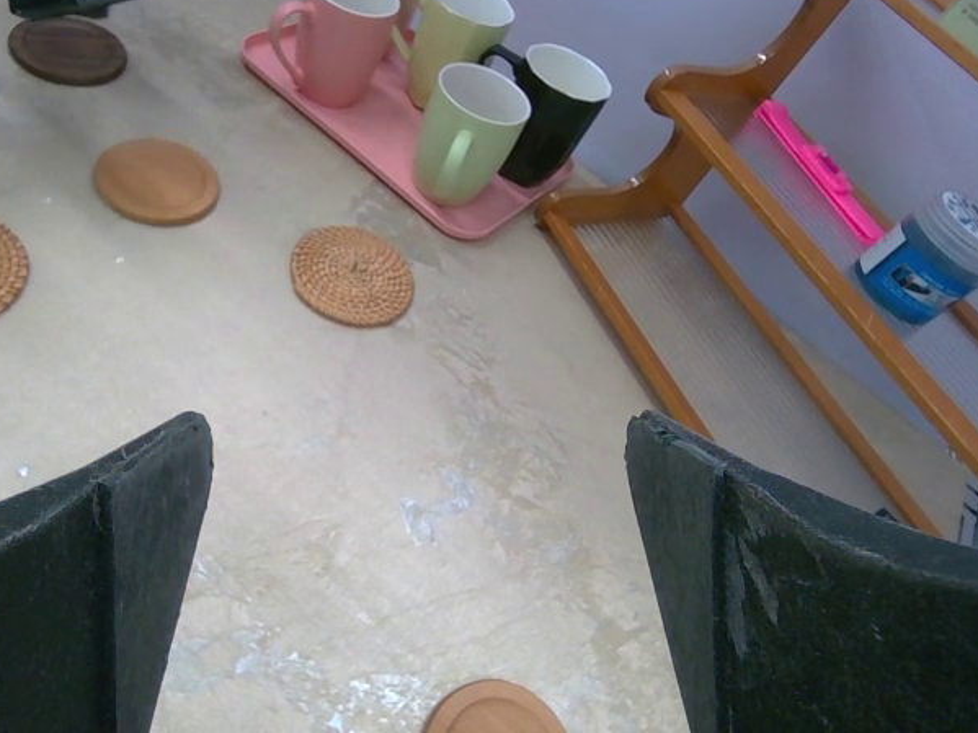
- To put the tan coaster at (x=155, y=178) at the dark brown coaster at (x=64, y=48), which way in the frame must it move? Answer with up or down.
- up
- In the photo, is the cup at (x=477, y=105) right or left of the tan coaster at (x=155, y=178)?
- right
- Is the cup at (x=477, y=105) under 10 cm across?
- yes
- With the gripper camera fixed, should the dark brown coaster at (x=64, y=48) be shifted right or left to centre it horizontally?
- right
